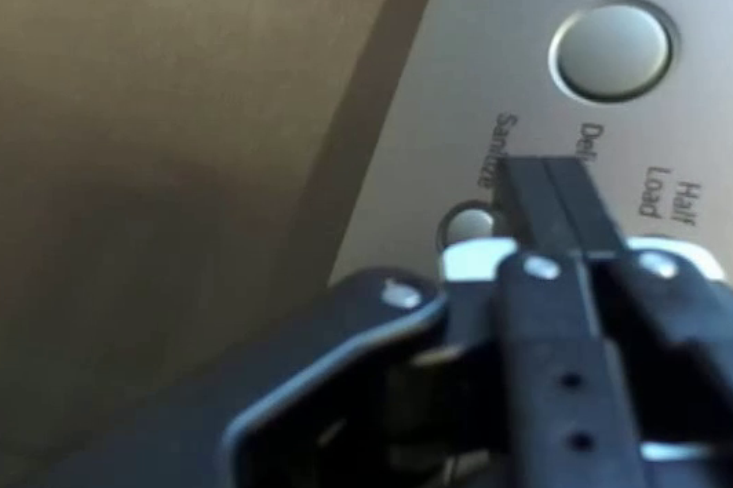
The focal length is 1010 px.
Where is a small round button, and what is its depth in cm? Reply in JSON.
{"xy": [611, 48], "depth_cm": 19.8}
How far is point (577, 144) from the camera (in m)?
0.19
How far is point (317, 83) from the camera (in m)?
0.25
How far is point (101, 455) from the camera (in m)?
0.09
